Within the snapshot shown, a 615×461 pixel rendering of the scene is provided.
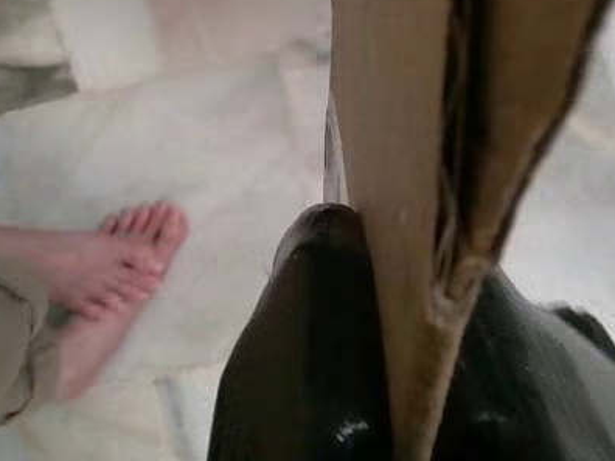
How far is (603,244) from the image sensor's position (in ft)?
1.958

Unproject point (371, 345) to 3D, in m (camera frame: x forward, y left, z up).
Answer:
(0.064, -0.006, -0.011)

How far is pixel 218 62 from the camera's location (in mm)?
669

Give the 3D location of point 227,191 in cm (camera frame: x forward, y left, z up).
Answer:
(67.1, 8.5, 4.2)

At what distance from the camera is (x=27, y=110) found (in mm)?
714

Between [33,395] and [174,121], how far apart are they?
0.979 feet

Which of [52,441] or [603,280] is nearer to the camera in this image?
[603,280]

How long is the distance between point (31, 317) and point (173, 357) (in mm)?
240

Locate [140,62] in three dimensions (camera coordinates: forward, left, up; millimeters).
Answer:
(685, 184, 185)

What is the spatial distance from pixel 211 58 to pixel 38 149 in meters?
0.226

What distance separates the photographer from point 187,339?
685mm

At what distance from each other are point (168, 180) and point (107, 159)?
7.5cm

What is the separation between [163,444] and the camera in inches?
27.41

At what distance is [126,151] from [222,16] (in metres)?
0.181

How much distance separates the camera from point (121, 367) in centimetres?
70.0

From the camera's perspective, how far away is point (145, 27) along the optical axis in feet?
2.244

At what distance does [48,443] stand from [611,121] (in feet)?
2.236

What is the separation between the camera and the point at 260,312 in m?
0.070

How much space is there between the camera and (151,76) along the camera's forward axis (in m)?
0.683
